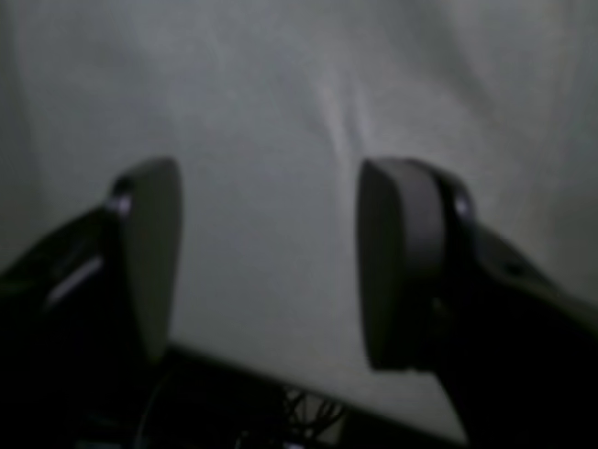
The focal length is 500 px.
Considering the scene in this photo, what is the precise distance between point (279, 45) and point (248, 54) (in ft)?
0.049

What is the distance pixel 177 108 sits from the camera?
0.228m

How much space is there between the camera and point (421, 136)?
203 mm

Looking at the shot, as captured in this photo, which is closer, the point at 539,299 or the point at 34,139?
the point at 539,299

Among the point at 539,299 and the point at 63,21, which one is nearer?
the point at 539,299

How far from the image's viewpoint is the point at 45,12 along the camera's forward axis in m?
0.261

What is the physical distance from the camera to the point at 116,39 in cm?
24.7

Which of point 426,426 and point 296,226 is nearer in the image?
point 426,426

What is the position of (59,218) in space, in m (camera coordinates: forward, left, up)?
(0.220, 0.109, 0.002)

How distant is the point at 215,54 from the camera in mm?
233

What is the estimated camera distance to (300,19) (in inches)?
9.09

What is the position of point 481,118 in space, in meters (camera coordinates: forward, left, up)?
(0.201, -0.072, 0.042)

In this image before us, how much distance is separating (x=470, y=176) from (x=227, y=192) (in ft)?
0.320

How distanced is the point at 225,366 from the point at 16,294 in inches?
5.11

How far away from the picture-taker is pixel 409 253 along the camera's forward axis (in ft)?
0.282

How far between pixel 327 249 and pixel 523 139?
8.6 centimetres

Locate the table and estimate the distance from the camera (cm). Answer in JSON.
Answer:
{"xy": [319, 25], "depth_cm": 22.8}

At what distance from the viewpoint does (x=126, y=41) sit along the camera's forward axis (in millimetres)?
245
